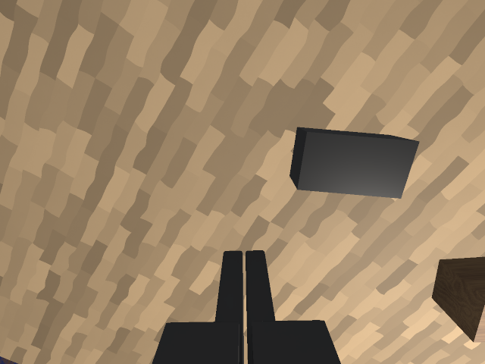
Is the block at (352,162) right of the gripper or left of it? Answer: Right, no doubt.
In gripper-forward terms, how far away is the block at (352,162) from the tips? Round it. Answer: 6 centimetres in the pointing direction.
